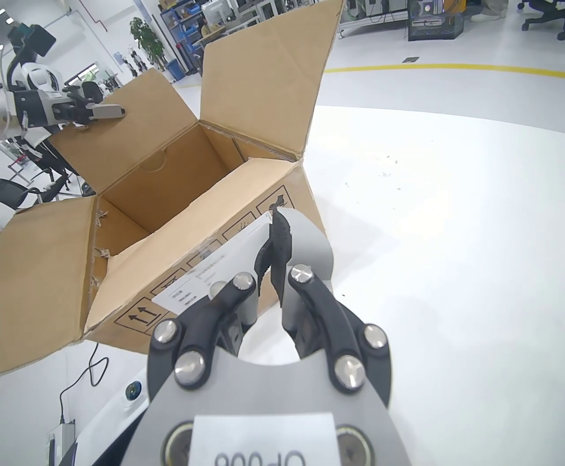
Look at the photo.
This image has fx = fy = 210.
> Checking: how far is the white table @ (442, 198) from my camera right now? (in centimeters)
Its depth is about 28.0cm.
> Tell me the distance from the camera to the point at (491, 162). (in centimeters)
That's 28.0cm.
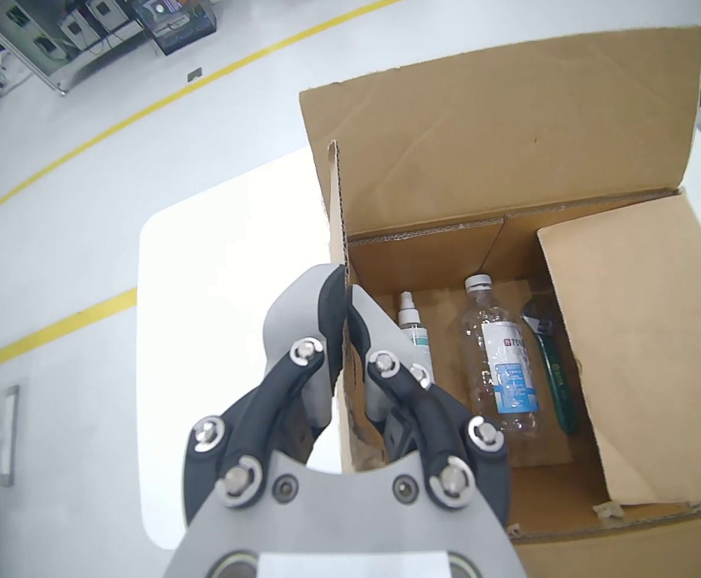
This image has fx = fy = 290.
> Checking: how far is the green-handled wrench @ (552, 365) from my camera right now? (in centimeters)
Its depth is about 29.8cm.
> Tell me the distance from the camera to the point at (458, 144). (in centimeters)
That's 23.0cm.
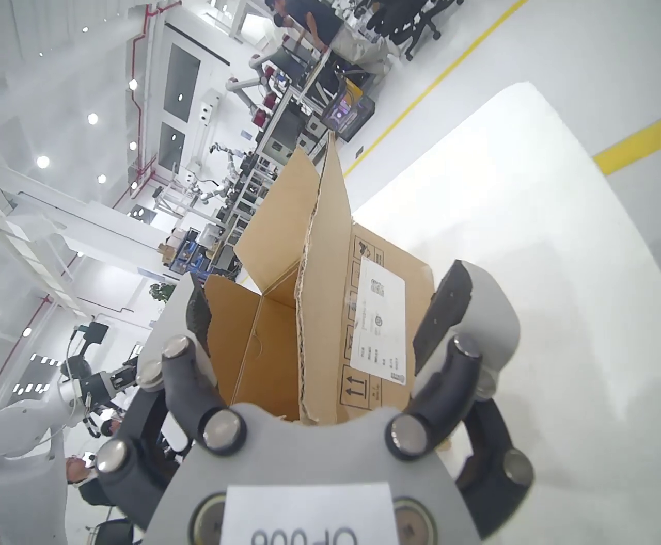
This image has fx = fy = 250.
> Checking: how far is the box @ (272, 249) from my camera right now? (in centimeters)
Its depth is about 46.1cm.
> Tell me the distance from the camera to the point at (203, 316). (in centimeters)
That's 10.4cm.
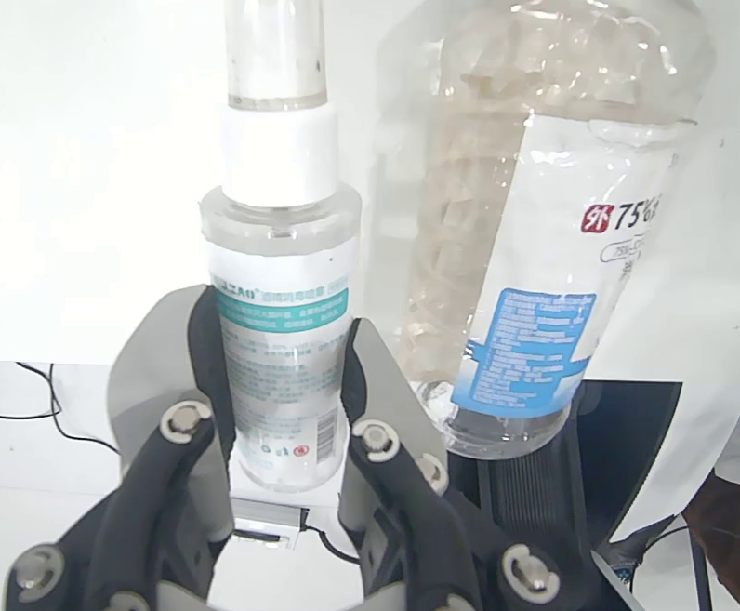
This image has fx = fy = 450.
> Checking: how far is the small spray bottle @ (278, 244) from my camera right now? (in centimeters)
Its depth is about 9.7cm.
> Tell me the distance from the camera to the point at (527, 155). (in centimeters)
That's 11.5cm.
